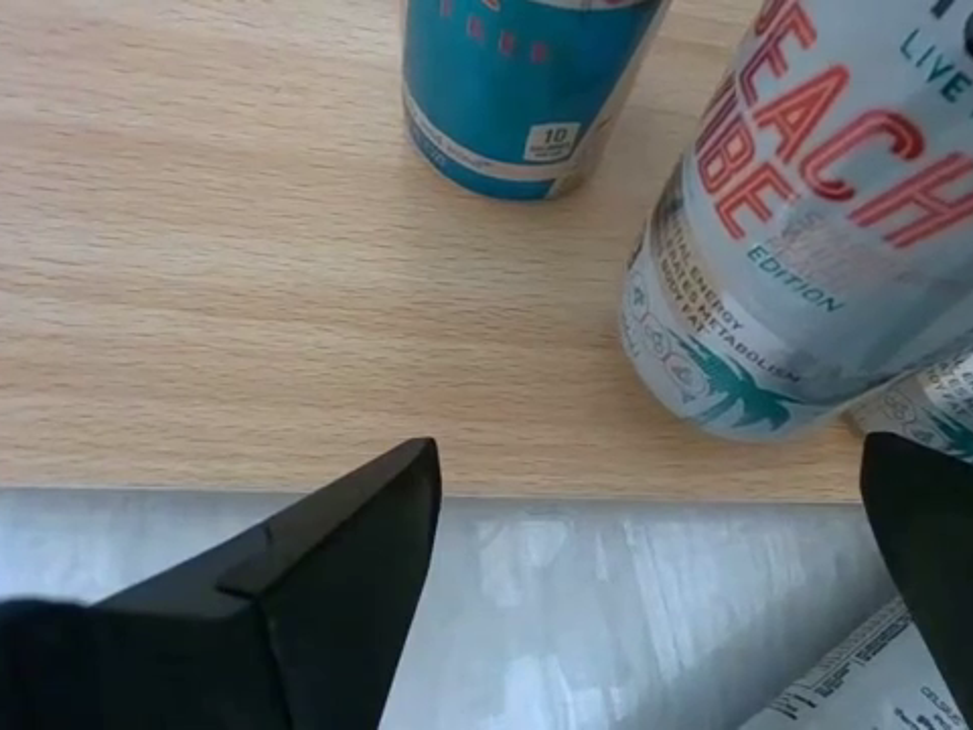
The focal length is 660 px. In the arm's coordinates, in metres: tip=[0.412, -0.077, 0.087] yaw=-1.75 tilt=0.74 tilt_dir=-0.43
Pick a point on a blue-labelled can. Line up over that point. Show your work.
Blue-labelled can: at (519, 67)
Going straight down, the gripper lands at: (587, 512)
Offset right in the picture ≈ -0.025 m
Offset up in the picture ≈ 0.073 m
Picture right, in the arm's axes = (cos(yaw), sin(yaw)) = (cos(-1.75), sin(-1.75)) = (-0.178, -0.984)
Picture up, in the arm's axes = (-sin(yaw), cos(yaw)) = (0.984, -0.178)
Move = offset right * picture right + offset up * picture up = -0.025 * (-0.178, -0.984) + 0.073 * (0.984, -0.178) = (0.076, 0.012) m
New position = tip + move = (0.412, -0.077) + (0.076, 0.012) = (0.488, -0.065) m
Distance to move = sqrt(0.076^2 + 0.012^2) = 0.077 m
Lined up before the move (within 0.02 m)? 0.077 >= 0.02, so no
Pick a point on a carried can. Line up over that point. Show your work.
Carried can: at (947, 144)
Going straight down, the gripper lands at: (587, 512)
Offset right in the picture ≈ 0.012 m
Offset up in the picture ≈ 0.022 m
Picture right, in the arm's axes = (cos(yaw), sin(yaw)) = (cos(-1.75), sin(-1.75)) = (-0.178, -0.984)
Picture up, in the arm's axes = (-sin(yaw), cos(yaw)) = (0.984, -0.178)
Move = offset right * picture right + offset up * picture up = 0.012 * (-0.178, -0.984) + 0.022 * (0.984, -0.178) = (0.020, -0.016) m
New position = tip + move = (0.412, -0.077) + (0.020, -0.016) = (0.432, -0.093) m
Distance to move = sqrt(0.020^2 + (-0.016)^2) = 0.026 m
Lined up before the move (within 0.02 m)? 0.026 >= 0.02, so no
